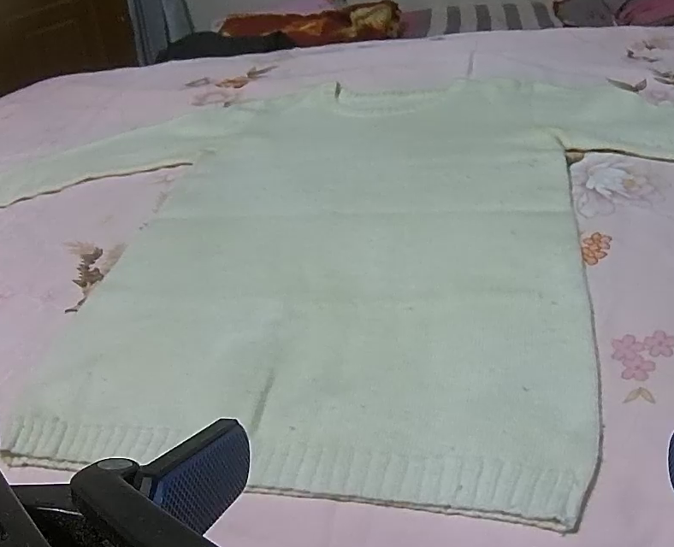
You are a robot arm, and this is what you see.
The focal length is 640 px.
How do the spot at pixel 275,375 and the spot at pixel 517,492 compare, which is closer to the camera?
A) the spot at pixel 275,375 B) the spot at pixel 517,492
B)

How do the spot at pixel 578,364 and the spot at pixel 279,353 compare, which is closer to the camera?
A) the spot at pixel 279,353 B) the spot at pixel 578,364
B)

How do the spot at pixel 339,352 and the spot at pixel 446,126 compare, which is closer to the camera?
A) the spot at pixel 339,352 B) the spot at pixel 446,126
A)

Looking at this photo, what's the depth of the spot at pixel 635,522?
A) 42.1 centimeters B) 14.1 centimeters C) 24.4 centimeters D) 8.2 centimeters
C)

